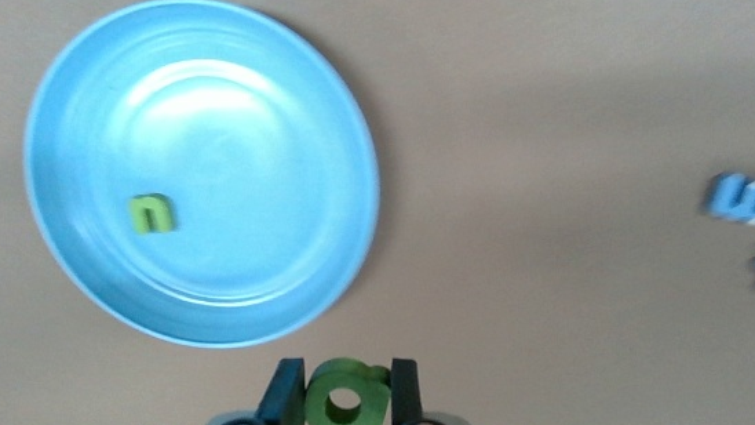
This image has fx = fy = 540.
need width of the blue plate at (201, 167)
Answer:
0.196 metres.
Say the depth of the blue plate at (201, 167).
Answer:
0.315 metres.
